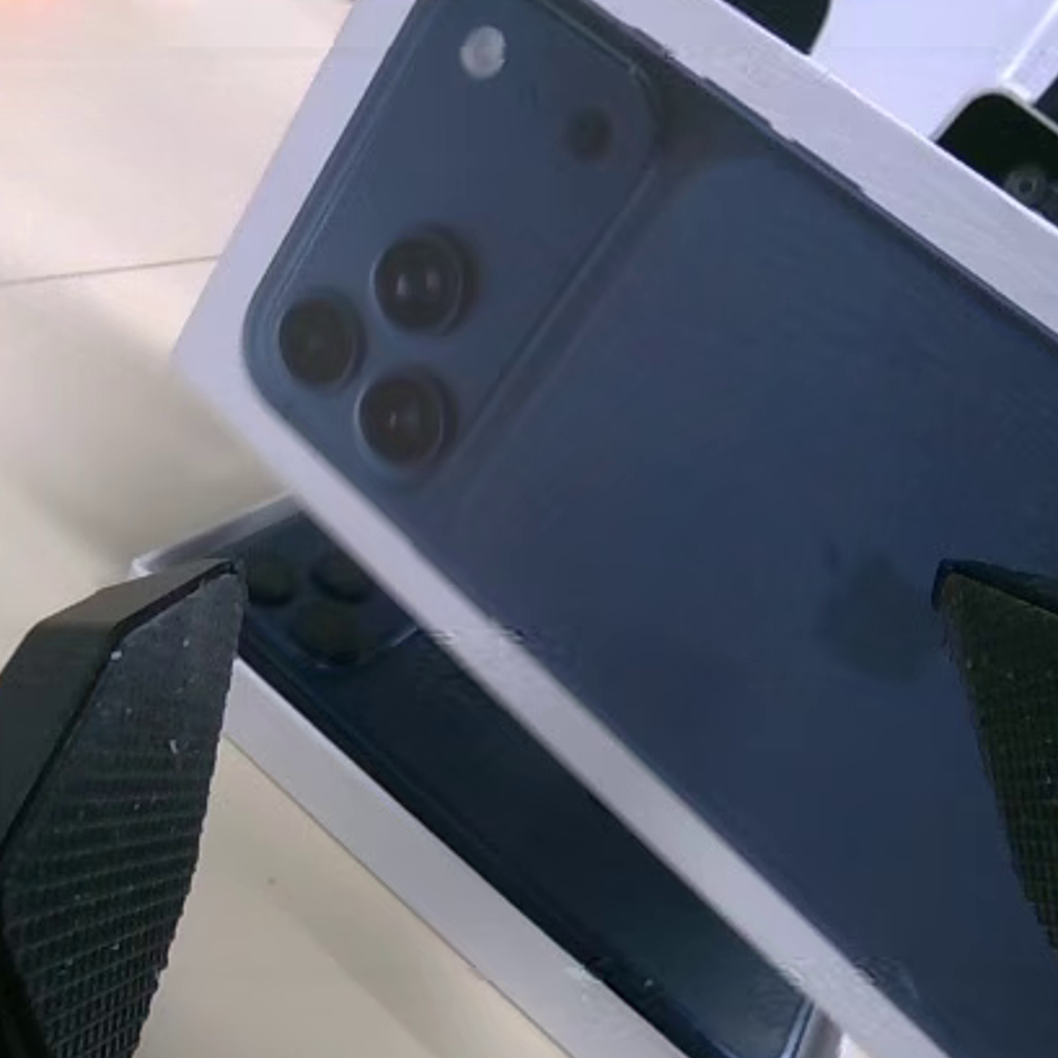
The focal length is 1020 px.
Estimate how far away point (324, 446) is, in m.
0.16
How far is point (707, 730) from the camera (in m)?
0.14
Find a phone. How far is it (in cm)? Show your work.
Location: (663, 391)
Edge pixels: (619, 741), (966, 271)
Size in the image = sqrt((966 - 619)^2 + (741 - 271)^2) = 584 px
Actual size ≈ 7.5 cm
Depth = focal length * actual size / size in the image = 1020 * 7.5 / 584 = 13.1 cm
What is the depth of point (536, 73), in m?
0.14
